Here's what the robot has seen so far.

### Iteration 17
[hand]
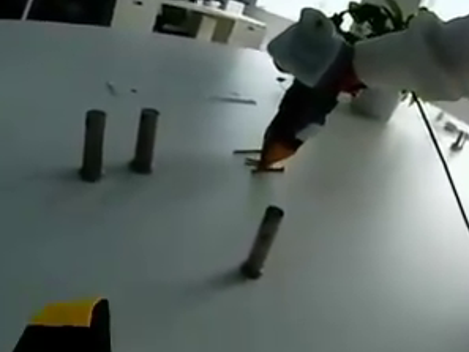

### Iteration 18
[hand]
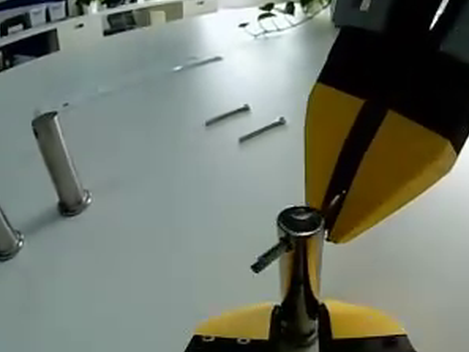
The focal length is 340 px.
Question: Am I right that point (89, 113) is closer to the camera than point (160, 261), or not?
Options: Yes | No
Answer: No

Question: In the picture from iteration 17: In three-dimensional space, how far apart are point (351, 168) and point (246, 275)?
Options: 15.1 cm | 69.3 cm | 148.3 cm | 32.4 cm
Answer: 32.4 cm

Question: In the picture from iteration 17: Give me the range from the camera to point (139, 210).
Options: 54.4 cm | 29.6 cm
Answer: 29.6 cm

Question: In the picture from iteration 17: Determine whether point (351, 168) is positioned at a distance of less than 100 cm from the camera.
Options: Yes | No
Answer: Yes

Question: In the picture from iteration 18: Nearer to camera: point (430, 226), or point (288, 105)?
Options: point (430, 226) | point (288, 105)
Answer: point (430, 226)

